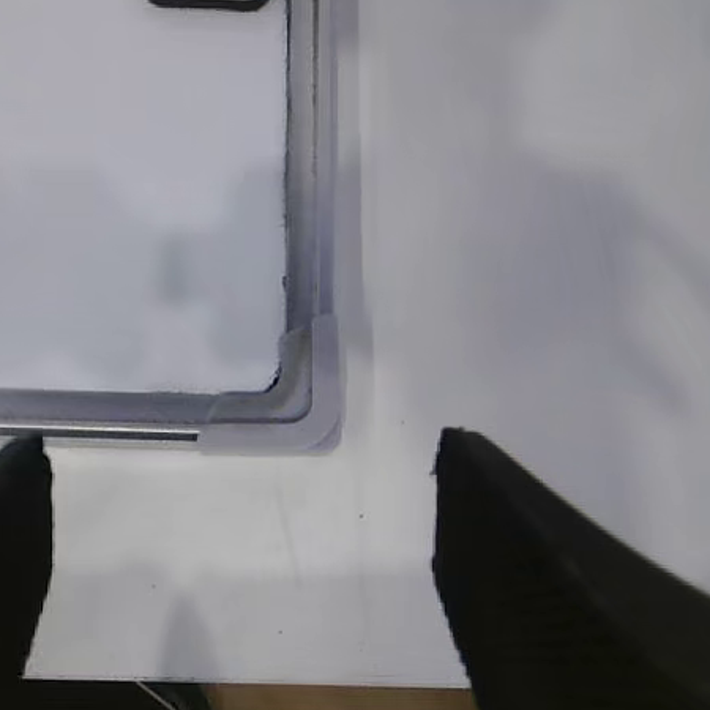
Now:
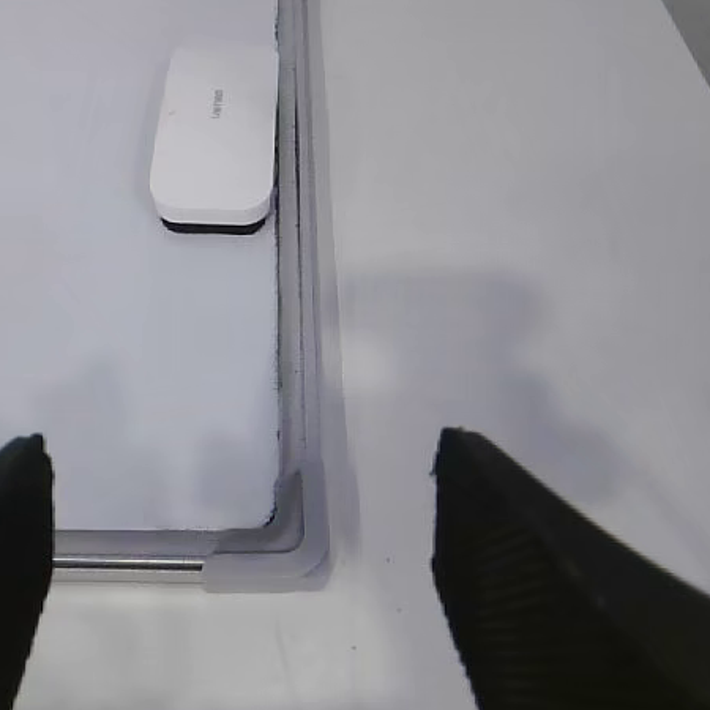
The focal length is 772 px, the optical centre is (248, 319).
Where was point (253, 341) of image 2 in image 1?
[256, 161]
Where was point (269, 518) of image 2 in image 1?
[272, 380]
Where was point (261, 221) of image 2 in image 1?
out of view
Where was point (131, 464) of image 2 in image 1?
[117, 314]
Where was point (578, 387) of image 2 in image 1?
[636, 221]
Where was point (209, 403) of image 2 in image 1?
[204, 240]
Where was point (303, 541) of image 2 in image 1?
[311, 411]
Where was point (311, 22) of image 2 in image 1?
out of view
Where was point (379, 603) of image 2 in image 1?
[390, 470]
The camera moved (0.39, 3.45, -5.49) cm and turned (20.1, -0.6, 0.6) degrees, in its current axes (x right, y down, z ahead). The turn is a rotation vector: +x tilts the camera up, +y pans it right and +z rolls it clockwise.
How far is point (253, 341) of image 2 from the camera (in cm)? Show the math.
In image 1: (256, 161)
Lens distortion: small
Without the rotation = (256, 161) rotated by (-20.1, 0.6, -0.6) degrees = (264, 435)
Shift in y = 435 - 341 = 94 px
Pixels from centre = 435 - 319 = 116 px
Depth = (focal length × move down - pixels from centre × move ahead) / shift = (772 × 3.45 - 116 × (-5.49)) / 94 = (2663.4 - (-636.84)) / 94 = 3300.24 / 94 = 35.1 cm
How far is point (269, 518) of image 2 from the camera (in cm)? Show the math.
In image 1: (272, 380)
Lens distortion: small
Without the rotation = (272, 380) rotated by (-20.1, 0.6, -0.6) degrees = (285, 672)
Shift in y = 672 - 518 = 154 px
Pixels from centre = 672 - 319 = 353 px
Depth = (focal length × move down - pixels from centre × move ahead) / shift = (772 × 3.45 - 353 × (-5.49)) / 154 = (2663.4 - (-1937.97)) / 154 = 4601.37 / 154 = 29.9 cm
